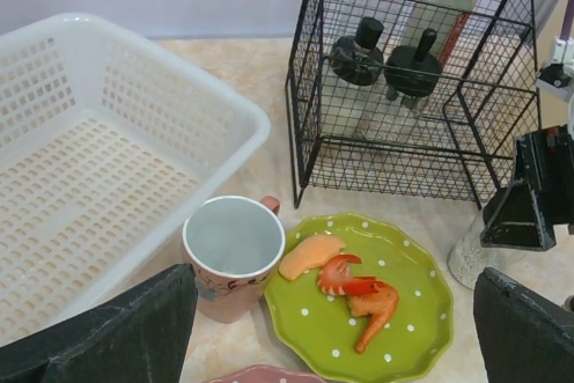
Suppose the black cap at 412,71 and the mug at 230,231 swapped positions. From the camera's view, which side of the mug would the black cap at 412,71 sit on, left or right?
left
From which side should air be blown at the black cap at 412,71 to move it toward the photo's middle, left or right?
right
